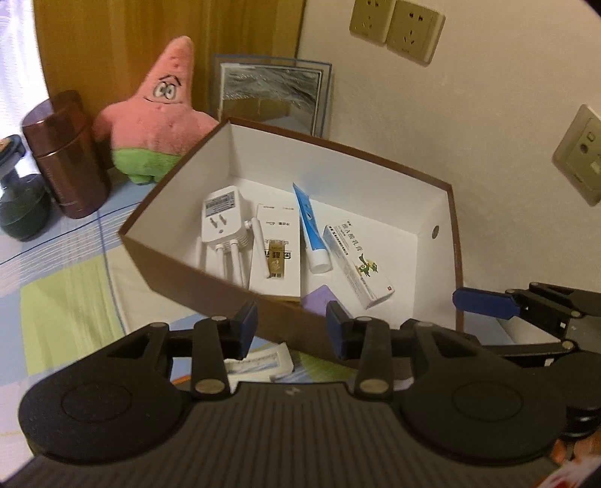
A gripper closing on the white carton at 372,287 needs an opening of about 1.7in.
